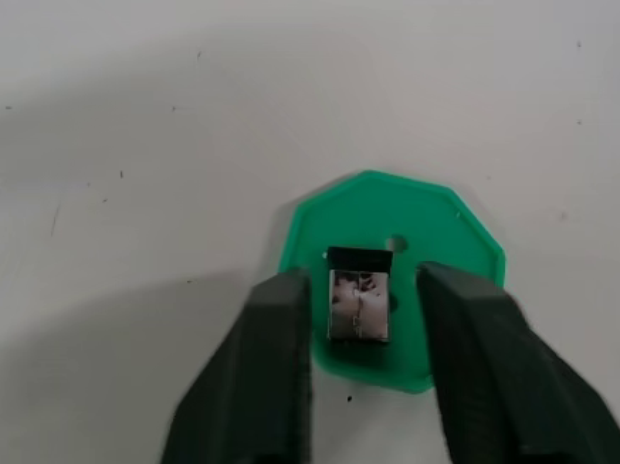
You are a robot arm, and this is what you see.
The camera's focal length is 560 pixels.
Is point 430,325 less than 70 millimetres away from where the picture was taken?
no
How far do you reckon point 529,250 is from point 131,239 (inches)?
3.3
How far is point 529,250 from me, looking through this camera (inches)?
4.6
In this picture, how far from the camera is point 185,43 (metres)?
0.140
